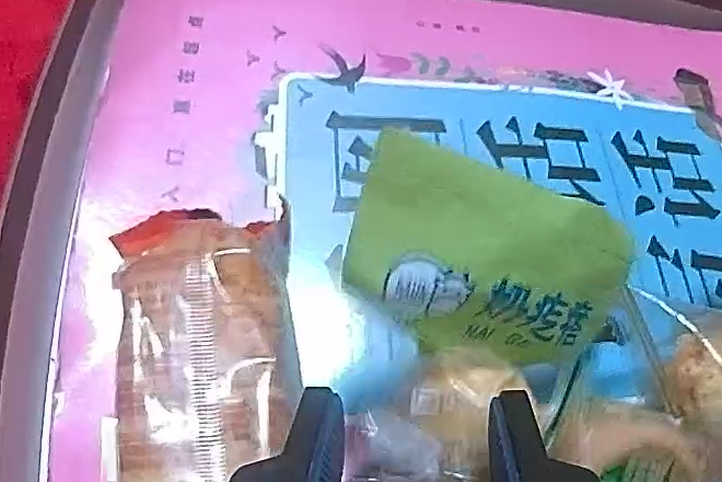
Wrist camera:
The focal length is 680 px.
<question>Turn this photo 90° to the right: does the pink book end up below or above the green packet @ x=489, y=238?</question>
<answer>above</answer>
<question>If this photo were flipped top to bottom, which half would the pink book appear in, right or left?</question>
<answer>left</answer>
<question>Would a depth camera at this viewpoint give the orange cracker packet @ x=195, y=351 a greater depth reading than the pink book?</question>
<answer>no</answer>
<question>Would the orange cracker packet @ x=195, y=351 have to move rightward in the picture to reach its centre?</question>
<answer>yes</answer>
<question>Looking from the camera, where would a wedge on the green packet @ x=489, y=238 stop it from drifting sideways into the orange cracker packet @ x=195, y=351, left or right?</question>
<answer>left</answer>
<question>If the image were displayed upside down on a monitor, which of the orange cracker packet @ x=195, y=351 or the pink book would a viewer see further down the screen?</question>
<answer>the pink book</answer>
